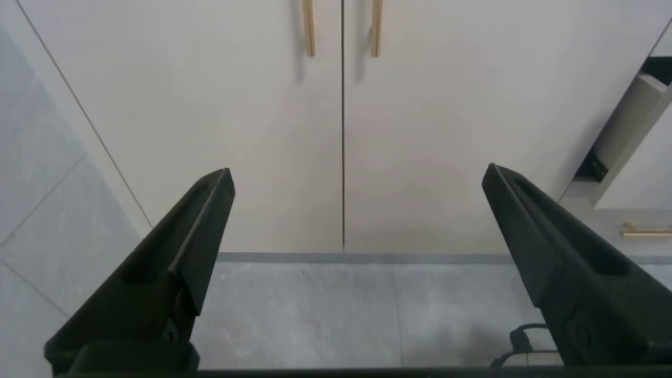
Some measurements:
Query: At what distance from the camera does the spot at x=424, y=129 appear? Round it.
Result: 19 in.
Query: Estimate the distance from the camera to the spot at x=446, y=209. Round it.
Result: 23 in.
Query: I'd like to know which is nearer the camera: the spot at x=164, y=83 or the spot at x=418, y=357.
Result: The spot at x=164, y=83.
